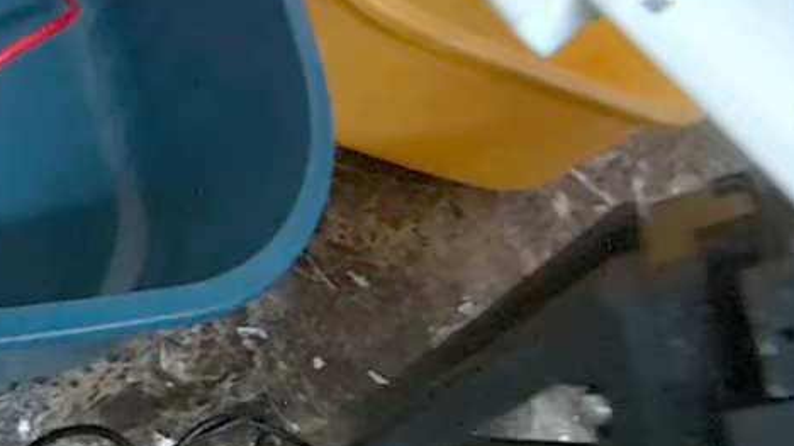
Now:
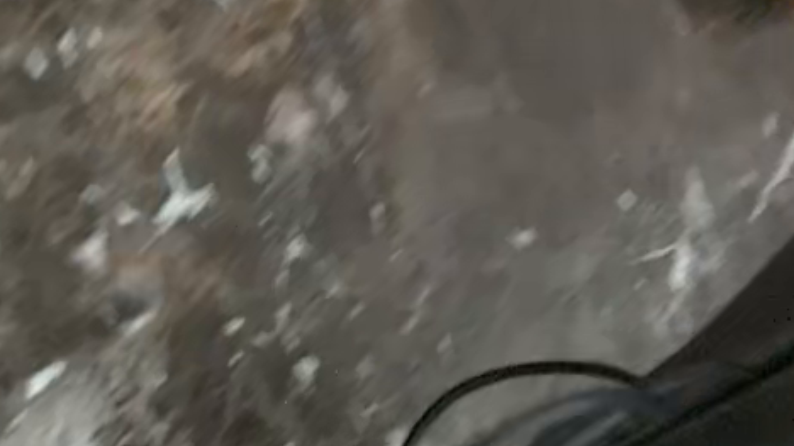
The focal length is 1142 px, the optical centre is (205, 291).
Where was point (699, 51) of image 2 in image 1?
out of view
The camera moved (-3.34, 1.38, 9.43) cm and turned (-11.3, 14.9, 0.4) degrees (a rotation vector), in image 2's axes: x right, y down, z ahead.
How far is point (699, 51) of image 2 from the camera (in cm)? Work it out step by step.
In image 1: out of view, so can't triangulate
Depth ≈ 35.8 cm
